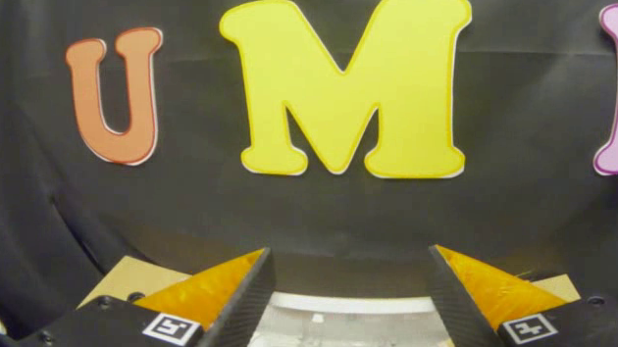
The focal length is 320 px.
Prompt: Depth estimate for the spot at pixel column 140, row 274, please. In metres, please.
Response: Around 0.709 m.

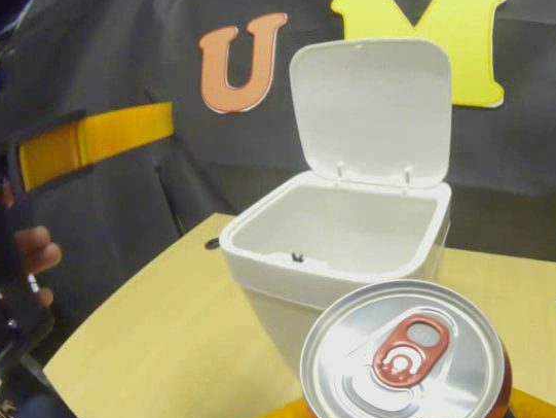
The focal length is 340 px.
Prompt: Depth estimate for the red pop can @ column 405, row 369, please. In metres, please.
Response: Around 0.082 m.

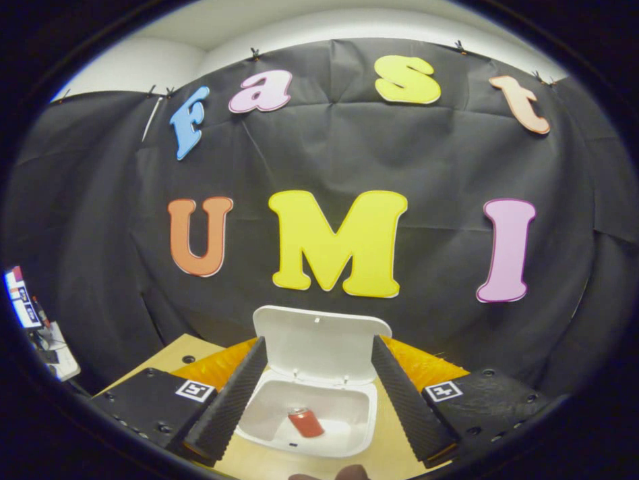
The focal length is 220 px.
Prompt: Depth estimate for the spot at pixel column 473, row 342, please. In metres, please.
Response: Around 0.455 m.

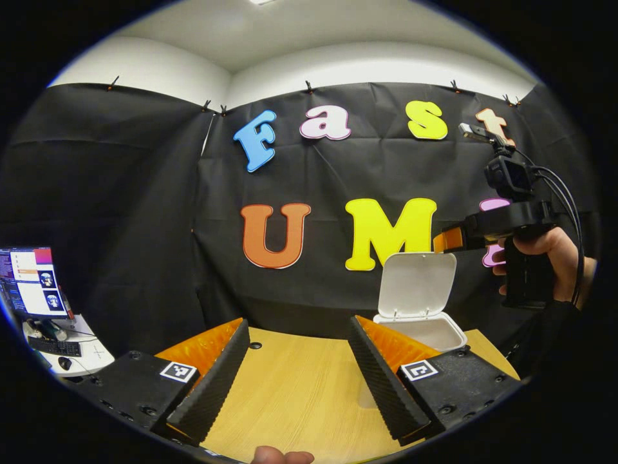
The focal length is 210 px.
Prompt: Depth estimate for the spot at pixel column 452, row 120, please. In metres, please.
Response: Around 0.615 m.

